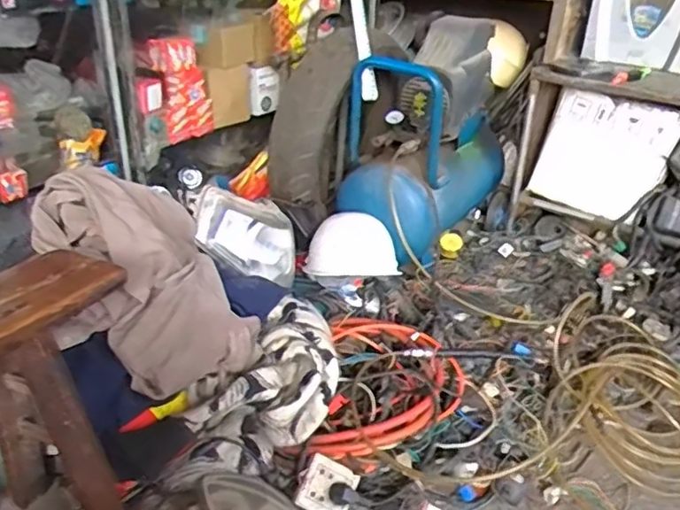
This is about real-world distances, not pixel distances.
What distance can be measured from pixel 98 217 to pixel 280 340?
41.9cm

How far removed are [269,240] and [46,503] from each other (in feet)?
2.096

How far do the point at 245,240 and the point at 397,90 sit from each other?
58.4cm

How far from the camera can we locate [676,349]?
141.4 cm

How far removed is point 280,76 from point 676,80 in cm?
103.0

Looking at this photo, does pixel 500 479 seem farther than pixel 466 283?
No

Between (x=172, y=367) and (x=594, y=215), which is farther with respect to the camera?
(x=594, y=215)

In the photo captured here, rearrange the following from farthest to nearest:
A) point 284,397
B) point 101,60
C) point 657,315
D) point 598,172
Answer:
point 598,172 → point 657,315 → point 101,60 → point 284,397

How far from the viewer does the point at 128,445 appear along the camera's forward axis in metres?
1.007

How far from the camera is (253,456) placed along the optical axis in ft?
3.343

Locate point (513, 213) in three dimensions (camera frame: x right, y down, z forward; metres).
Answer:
(0.498, -0.118, 1.776)

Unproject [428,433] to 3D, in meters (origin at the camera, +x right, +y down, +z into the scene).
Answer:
(0.153, 0.307, 1.063)

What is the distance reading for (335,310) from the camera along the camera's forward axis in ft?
4.460

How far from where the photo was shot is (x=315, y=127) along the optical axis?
1.434 meters

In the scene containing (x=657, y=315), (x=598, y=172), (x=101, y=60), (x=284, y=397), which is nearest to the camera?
(x=284, y=397)

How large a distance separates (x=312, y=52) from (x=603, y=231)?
36.01 inches

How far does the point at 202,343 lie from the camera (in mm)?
1035

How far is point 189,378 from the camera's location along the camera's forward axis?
1.043 m

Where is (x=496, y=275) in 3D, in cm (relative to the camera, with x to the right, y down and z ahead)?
(40.3, 5.4, 159.1)

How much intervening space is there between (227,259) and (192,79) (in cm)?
51.7

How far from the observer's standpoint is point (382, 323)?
51.69 inches

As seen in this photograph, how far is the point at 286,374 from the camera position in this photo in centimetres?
104.4

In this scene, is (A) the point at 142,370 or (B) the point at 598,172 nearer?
(A) the point at 142,370
